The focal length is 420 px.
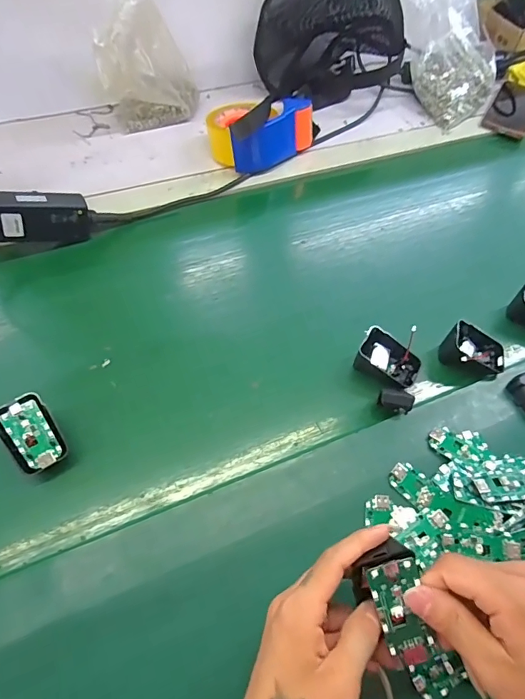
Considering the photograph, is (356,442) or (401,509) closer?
(401,509)

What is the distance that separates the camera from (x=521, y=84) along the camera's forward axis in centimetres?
82.4

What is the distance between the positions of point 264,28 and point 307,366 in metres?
0.565

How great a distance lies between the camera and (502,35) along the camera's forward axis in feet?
2.710

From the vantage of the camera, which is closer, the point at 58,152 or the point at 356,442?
the point at 356,442

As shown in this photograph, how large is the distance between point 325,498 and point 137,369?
0.410m

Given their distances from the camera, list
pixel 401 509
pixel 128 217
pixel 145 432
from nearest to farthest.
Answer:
pixel 401 509 → pixel 128 217 → pixel 145 432

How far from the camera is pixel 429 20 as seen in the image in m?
0.705

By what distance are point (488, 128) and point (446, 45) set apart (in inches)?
6.02

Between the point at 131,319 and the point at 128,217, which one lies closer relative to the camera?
the point at 128,217

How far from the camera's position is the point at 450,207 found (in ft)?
2.078

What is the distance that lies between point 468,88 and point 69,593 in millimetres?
897

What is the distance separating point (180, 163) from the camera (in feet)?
2.208

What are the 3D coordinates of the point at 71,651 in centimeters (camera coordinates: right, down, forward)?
(-14.6, 23.3, 31.9)

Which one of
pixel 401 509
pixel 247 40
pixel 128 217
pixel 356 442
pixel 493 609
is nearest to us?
pixel 493 609

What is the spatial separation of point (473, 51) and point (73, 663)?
1002mm

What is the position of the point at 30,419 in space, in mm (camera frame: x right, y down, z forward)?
(-213, 66, 400)

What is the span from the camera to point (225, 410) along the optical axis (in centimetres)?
73.6

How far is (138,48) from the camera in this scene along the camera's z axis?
650 mm

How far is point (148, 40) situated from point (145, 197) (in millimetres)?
242

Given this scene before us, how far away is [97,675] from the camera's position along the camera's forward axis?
0.312 m

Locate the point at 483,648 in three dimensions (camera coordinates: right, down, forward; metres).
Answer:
(0.124, 0.167, 0.219)

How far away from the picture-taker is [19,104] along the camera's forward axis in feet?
2.358
